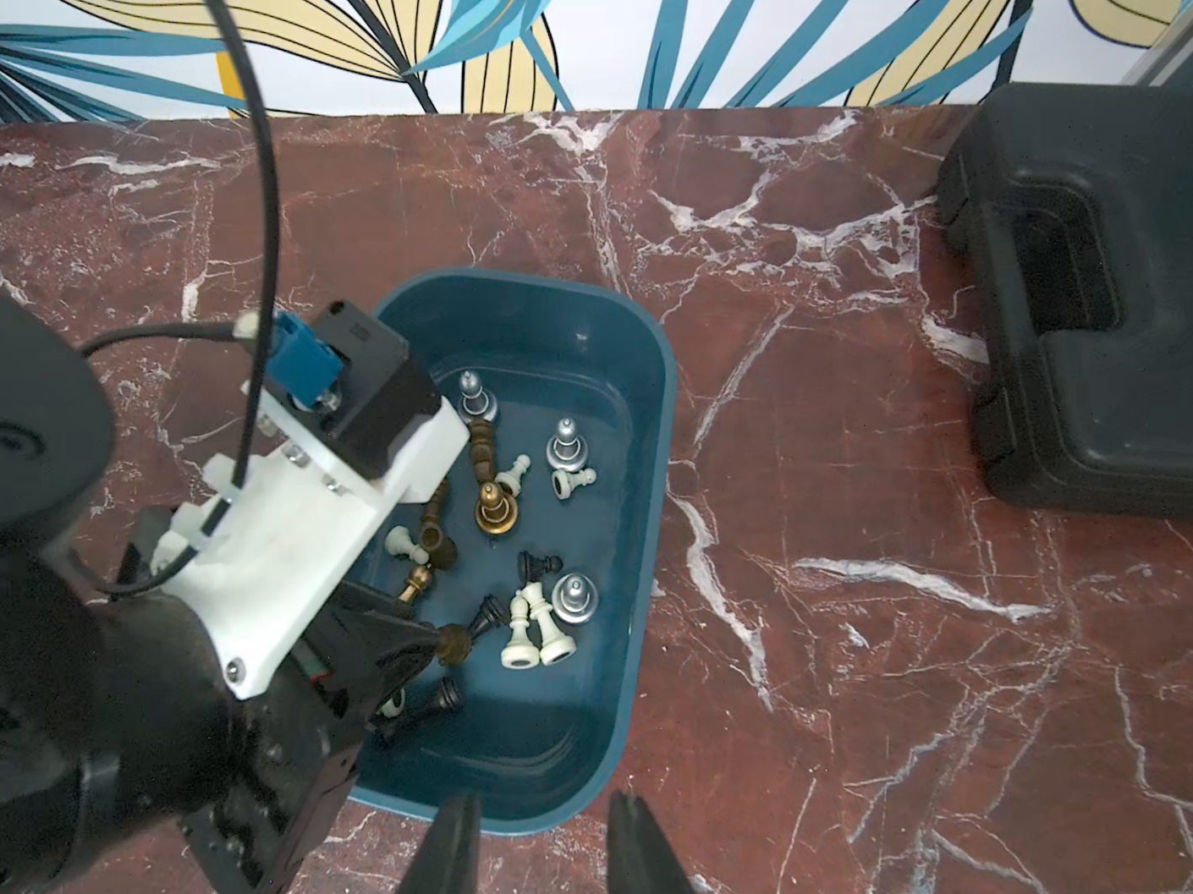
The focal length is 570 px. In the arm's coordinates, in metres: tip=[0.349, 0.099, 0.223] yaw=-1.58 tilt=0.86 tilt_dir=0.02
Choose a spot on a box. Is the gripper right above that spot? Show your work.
Box: pixel (659, 457)
Where the gripper would land: (555, 781)
Gap right in the image ≈ 0.050 m
Gap up in the image ≈ 0.131 m
Image right, in the arm's axes = (cos(yaw), sin(yaw)) = (cos(-1.58), sin(-1.58)) = (-0.009, -1.000)
Image up, in the arm's axes = (-sin(yaw), cos(yaw)) = (1.000, -0.009)
Move = gap right × image right + gap up × image up = 0.050 × (-0.009, -1.000) + 0.131 × (1.000, -0.009) = (0.131, -0.051) m
New position = tip + move = (0.349, 0.099) + (0.131, -0.051) = (0.480, 0.048) m
Length of the move = √(0.131² + (-0.051)²) = 0.141 m
Lined up (within 0.02 m)? 0.141 ≥ 0.02, so no
